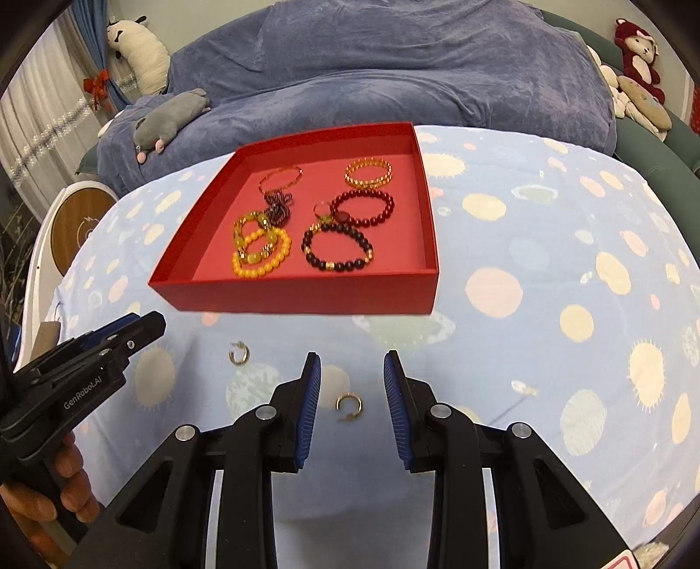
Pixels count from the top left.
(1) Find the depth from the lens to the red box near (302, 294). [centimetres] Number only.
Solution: 18.2
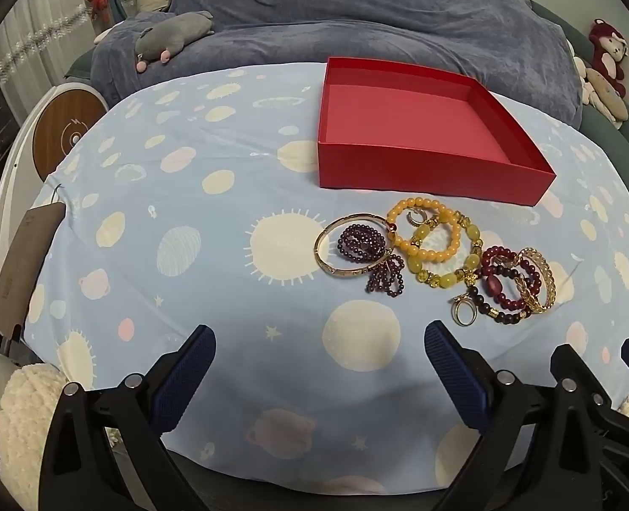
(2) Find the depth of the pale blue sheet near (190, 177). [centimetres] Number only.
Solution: 24.6
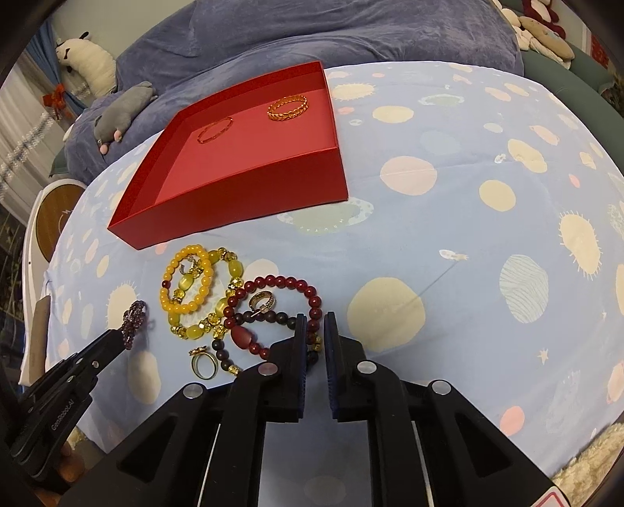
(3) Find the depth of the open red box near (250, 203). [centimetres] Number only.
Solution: 17.7
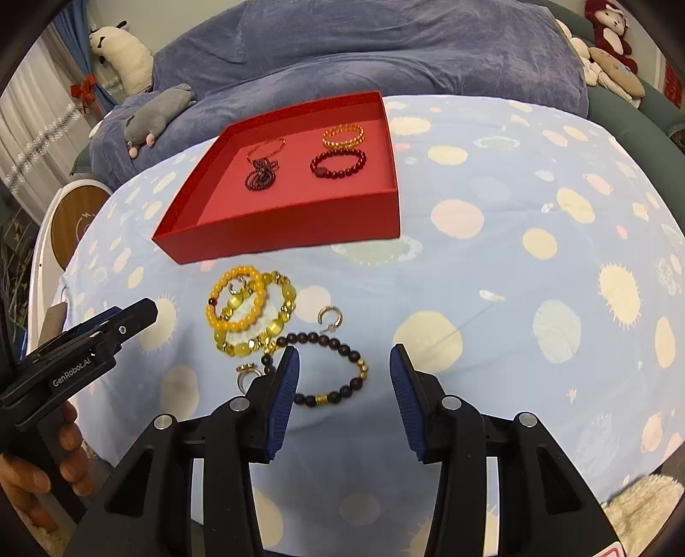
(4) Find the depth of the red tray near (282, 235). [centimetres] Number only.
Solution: 21.4
